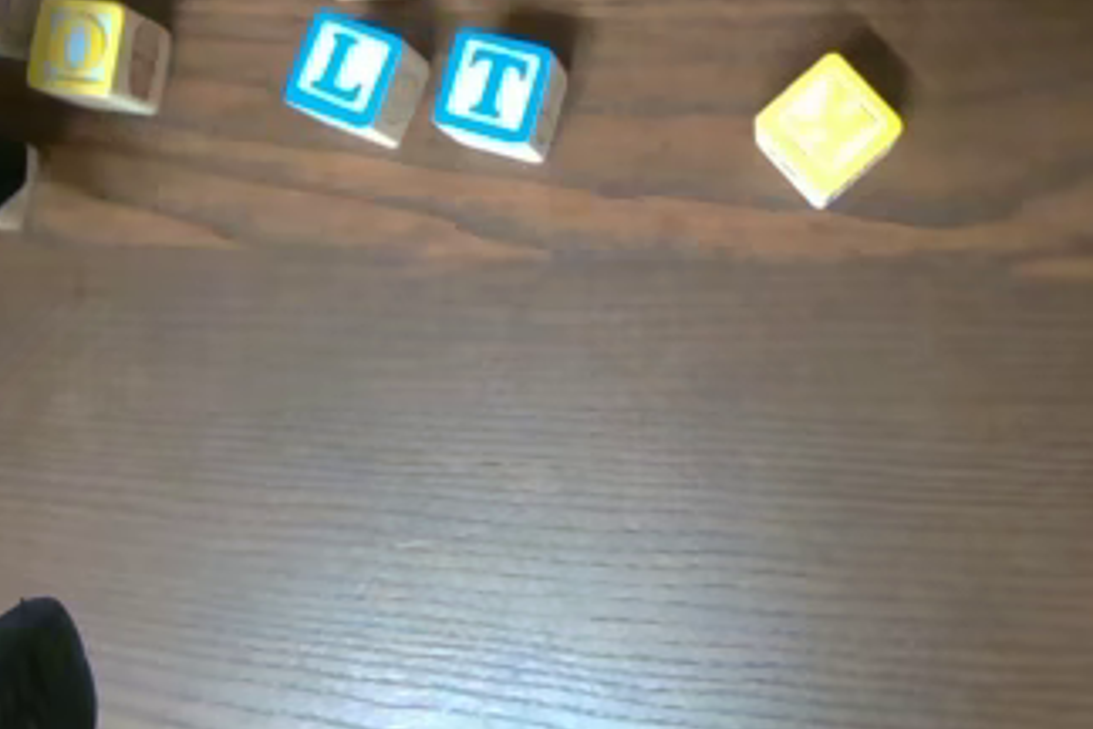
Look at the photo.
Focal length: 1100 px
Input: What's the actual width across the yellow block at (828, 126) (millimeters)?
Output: Roughly 32 mm.
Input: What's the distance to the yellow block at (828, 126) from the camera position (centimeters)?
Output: Roughly 30.4 cm.
